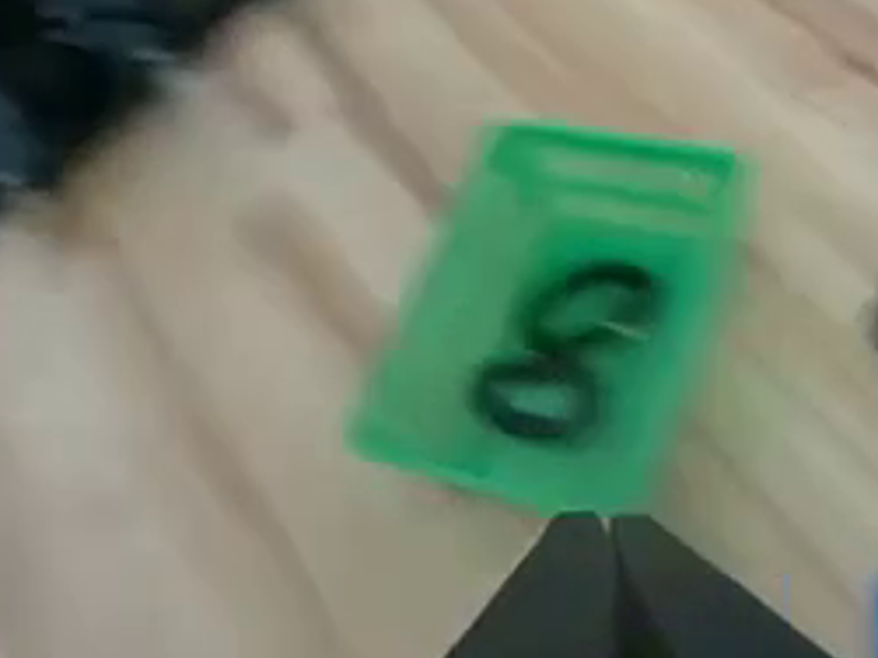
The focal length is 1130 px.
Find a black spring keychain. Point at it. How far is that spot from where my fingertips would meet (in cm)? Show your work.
Where the fingertips would meet: at (611, 563), depth: about 10.9 cm
Black spring keychain: at (592, 313), depth: about 47.6 cm
Ahead = object depth - fingertip depth = 47.6 - 10.9 = 36.7 cm
Right of the fingertips: about 2.8 cm
Down from the fingertips: about -4.3 cm
Total distance = sqrt(ahead^2 + right^2 + down^2) = sqrt(36.7^2 + 2.8^2 + (-4.3)^2) = 37.1 cm
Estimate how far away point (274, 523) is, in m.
0.493
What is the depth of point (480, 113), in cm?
55.4
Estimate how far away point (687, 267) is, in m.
0.468
